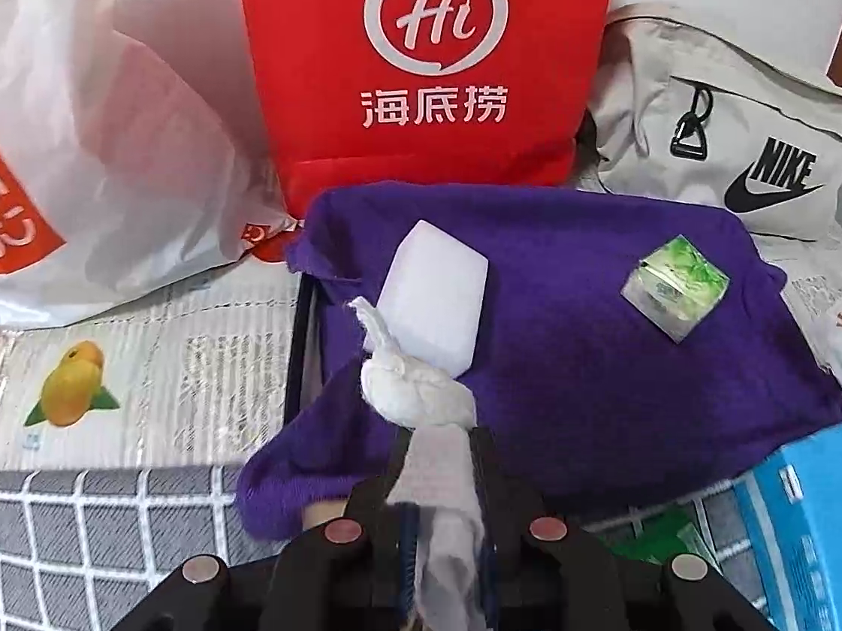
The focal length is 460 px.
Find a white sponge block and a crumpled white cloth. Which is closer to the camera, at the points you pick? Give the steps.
White sponge block: at (438, 294), depth ≈ 24.1 cm
Crumpled white cloth: at (411, 388), depth ≈ 12.5 cm
Depths: 12.5 < 24.1
Closer to the camera: crumpled white cloth
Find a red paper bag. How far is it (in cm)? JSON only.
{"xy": [427, 13], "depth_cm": 22.4}
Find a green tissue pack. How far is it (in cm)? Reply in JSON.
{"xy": [674, 287], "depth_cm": 26.6}
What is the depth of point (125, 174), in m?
0.19
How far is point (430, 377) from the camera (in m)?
0.13
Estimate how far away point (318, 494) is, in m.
0.16
